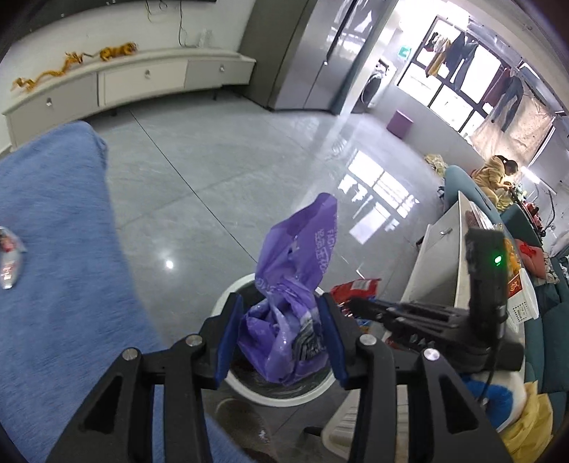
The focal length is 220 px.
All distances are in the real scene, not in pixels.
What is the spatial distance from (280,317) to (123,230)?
2.500 ft

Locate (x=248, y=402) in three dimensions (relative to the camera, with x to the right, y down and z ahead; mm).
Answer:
(-92, 438, 440)

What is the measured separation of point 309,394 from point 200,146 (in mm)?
1132

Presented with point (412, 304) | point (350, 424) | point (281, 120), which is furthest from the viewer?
point (281, 120)

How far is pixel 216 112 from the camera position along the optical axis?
4.378ft

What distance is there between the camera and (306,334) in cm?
9.9

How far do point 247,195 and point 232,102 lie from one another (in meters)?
1.092

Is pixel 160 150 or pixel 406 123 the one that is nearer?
pixel 160 150

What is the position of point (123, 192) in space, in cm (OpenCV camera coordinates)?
(-64.2, -16.4, 70.7)

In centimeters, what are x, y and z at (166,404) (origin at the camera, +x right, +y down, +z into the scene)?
(-3.3, 4.7, 4.1)

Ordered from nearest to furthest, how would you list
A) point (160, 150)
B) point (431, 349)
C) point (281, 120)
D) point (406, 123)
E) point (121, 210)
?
point (431, 349)
point (121, 210)
point (160, 150)
point (281, 120)
point (406, 123)

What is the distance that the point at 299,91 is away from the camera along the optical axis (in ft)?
5.229

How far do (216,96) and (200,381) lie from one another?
1870mm

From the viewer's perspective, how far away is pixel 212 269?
0.667 metres

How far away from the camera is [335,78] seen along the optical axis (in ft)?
5.710

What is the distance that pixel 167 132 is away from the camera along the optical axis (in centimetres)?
103.1

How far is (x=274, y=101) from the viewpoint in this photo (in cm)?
152.6

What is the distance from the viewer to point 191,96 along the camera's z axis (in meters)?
1.412

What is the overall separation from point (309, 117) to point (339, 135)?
1.039ft

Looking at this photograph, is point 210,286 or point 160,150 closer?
point 210,286

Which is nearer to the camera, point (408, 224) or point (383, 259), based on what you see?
point (383, 259)

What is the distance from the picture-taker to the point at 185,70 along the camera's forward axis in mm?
1078

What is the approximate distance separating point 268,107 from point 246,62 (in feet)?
1.457
